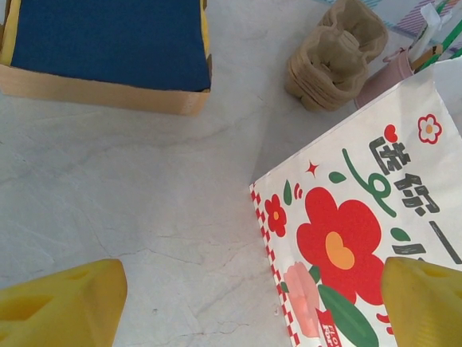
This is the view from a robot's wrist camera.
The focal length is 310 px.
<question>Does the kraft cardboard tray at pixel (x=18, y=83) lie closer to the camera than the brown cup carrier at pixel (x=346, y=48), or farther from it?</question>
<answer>closer</answer>
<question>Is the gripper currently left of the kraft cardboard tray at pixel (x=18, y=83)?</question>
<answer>No.</answer>
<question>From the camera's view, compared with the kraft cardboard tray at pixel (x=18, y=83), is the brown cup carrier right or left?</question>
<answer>right</answer>
